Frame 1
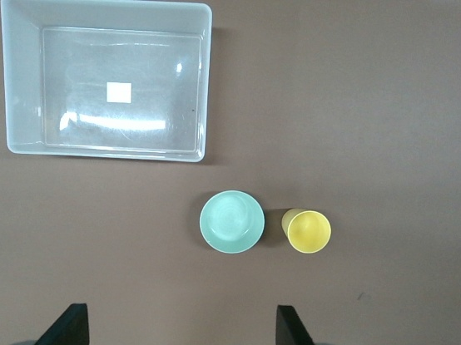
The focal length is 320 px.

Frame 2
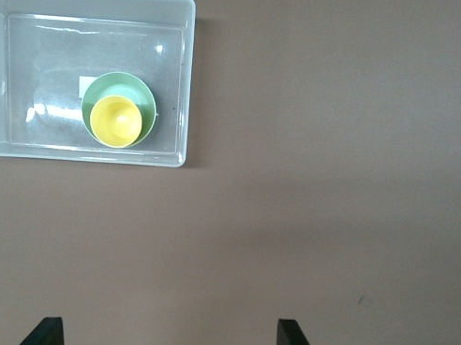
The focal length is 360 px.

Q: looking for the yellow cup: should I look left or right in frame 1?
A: Right.
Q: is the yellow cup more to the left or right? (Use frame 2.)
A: Left.
